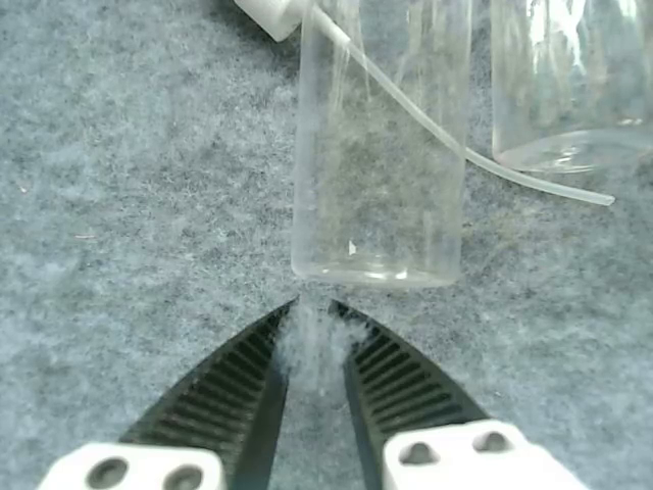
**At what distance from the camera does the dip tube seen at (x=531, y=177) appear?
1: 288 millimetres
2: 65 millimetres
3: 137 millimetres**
3: 137 millimetres

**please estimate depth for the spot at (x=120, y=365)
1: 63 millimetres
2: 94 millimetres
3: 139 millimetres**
3: 139 millimetres

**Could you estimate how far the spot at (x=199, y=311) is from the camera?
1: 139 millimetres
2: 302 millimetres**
1: 139 millimetres

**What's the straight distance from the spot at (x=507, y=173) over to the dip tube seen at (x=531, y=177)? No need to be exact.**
7 millimetres

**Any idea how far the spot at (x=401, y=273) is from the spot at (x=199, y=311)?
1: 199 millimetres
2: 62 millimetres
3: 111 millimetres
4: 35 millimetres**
2: 62 millimetres

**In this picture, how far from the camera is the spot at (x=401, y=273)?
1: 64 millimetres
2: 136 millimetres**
2: 136 millimetres

